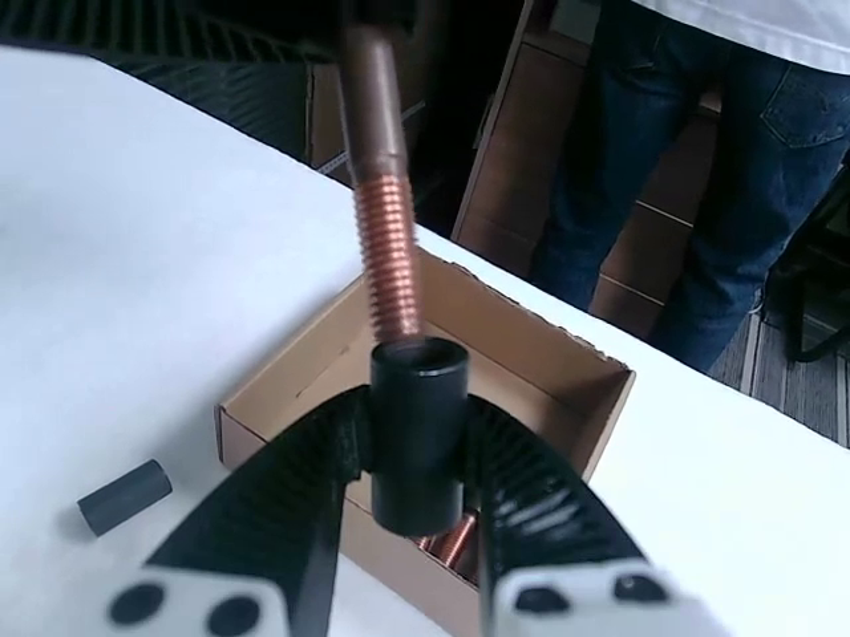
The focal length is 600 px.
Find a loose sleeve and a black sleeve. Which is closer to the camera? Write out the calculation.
Loose sleeve: pixel (124, 495), depth ≈ 26.1 cm
Black sleeve: pixel (419, 400), depth ≈ 12.3 cm
Compare the depths: 12.3 < 26.1
Answer: black sleeve
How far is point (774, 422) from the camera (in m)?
0.394
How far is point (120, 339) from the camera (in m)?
0.328
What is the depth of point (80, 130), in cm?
43.6
